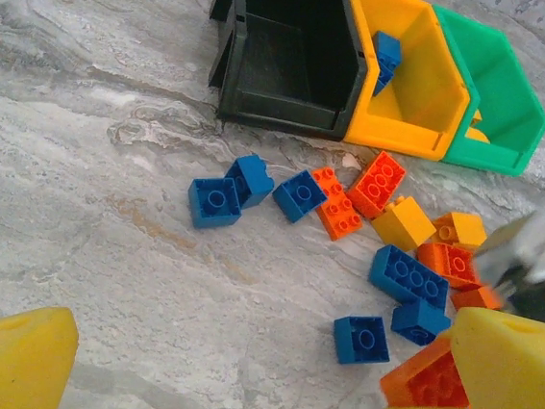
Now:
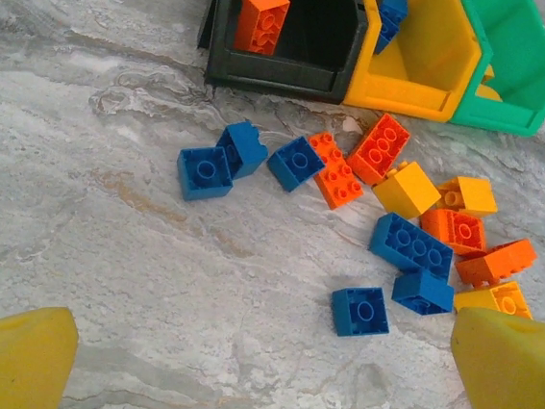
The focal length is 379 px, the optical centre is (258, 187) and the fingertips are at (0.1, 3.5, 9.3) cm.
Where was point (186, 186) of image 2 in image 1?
[198, 214]
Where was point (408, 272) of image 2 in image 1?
[407, 303]
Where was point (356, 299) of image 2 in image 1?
[358, 327]
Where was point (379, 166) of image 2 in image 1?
[377, 200]
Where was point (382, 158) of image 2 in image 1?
[380, 192]
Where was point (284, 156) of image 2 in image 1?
[289, 188]
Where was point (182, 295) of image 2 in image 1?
[190, 320]
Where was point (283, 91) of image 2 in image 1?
[288, 128]
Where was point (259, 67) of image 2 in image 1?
[267, 105]
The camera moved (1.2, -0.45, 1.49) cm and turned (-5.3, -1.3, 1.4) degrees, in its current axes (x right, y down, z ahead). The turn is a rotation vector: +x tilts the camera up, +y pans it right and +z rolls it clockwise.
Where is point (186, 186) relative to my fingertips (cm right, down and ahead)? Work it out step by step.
Match in image 1: (198, 214)
Lens distortion: small
With the camera's turn undone = (198, 214) rotated by (5.3, 1.3, -1.4) degrees = (207, 180)
Disparity in x = 207 - 186 = 21 px
Pixels from centre = 207 - 258 = -51 px
Depth = (focal length * move right - pixels from centre * move ahead) / disparity = (379 * 1.2 - (-51) * 1.49) / 21 = (454.8 - (-75.99)) / 21 = 530.79 / 21 = 25.3 cm
Right of the camera = (x - centre x) * depth / focal length = (186 - 258) * 25.3 / 379 = -4.8 cm
Down from the camera = (y - centre y) * depth / focal length = (186 - 187) * 25.3 / 379 = -0.1 cm
Offset = (right, down, depth) - fingertips = (-4.8, -0.1, 25.3) - (0.1, 3.5, 9.3) = (-4.9, -3.6, 16.0) cm
Would the fingertips close on that exact spot? no
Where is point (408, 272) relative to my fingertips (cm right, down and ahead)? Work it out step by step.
Match in image 1: (407, 303)
Lens distortion: small
With the camera's turn undone = (407, 303) rotated by (5.3, 1.3, -1.4) degrees = (416, 263)
Disparity in y = 263 - 272 = -9 px, too small to triangulate
Depth ≈ 30.7 cm
Right of the camera ≈ 12.3 cm
Down from the camera ≈ 7.0 cm
Offset = (right, down, depth) - fingertips = (12.3, 7.0, 30.7) - (0.1, 3.5, 9.3) = (12.2, 3.5, 21.4) cm
Would the fingertips close on that exact spot? no
